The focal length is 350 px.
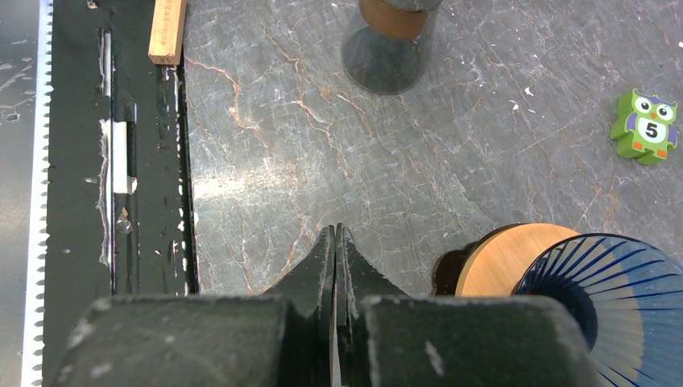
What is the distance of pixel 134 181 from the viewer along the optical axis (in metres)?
0.312

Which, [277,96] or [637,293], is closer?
[637,293]

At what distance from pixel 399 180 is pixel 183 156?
8.03 inches

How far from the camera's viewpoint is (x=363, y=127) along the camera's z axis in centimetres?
34.2

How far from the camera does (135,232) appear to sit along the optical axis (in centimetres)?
30.2

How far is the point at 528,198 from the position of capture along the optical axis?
338 mm

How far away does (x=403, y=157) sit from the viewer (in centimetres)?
33.8

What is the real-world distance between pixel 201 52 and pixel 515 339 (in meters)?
0.386

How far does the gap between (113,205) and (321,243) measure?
266 mm

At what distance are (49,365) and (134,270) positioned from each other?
0.091 metres

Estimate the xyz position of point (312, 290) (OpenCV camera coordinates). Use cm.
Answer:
(-0.6, 2.2, 8.0)

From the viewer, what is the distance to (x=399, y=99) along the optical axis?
35.3 centimetres

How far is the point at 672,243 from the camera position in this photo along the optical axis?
338 mm

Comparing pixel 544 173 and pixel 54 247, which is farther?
pixel 544 173

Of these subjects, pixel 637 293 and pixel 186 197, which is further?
pixel 186 197

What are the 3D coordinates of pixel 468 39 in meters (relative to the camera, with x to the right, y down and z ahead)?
(0.140, -0.168, 0.376)

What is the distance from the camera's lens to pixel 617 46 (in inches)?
15.31
